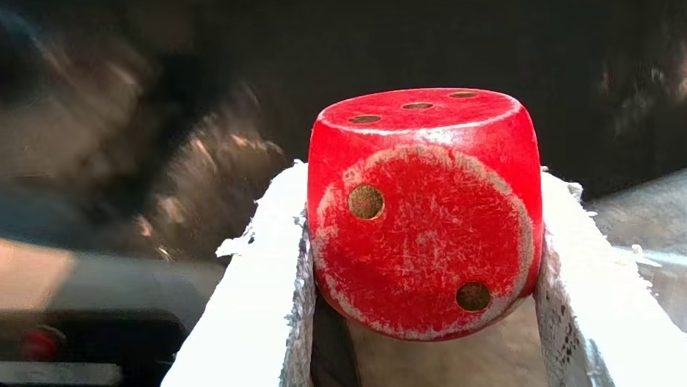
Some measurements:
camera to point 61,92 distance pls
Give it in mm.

I'd estimate 213 mm.

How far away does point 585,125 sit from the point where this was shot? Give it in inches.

Depth: 7.0 in.

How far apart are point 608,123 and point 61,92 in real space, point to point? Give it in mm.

They're about 228 mm apart.

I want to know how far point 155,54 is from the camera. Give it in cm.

Around 20.1 cm.

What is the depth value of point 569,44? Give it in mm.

I'd say 177 mm.

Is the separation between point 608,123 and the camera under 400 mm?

yes

